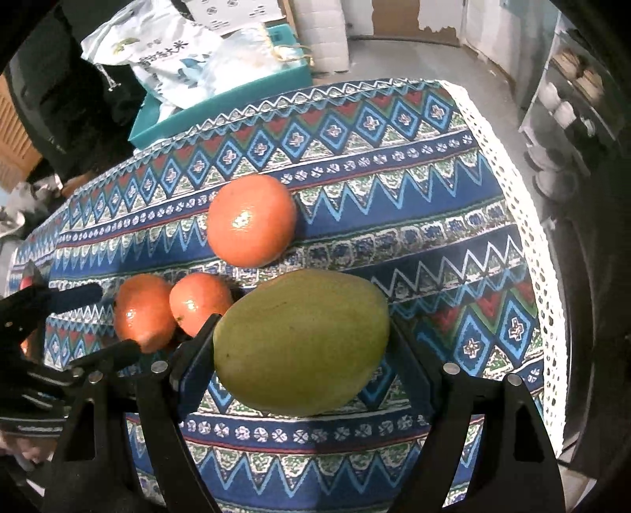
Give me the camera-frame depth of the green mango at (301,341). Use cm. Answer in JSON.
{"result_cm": 7.7}
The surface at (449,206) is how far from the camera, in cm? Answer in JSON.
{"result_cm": 16.1}
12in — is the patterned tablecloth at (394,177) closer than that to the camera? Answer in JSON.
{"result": true}
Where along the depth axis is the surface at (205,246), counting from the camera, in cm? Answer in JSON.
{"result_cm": 20.8}
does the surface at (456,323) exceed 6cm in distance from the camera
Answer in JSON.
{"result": true}
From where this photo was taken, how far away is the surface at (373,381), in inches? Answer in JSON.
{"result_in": 5.5}
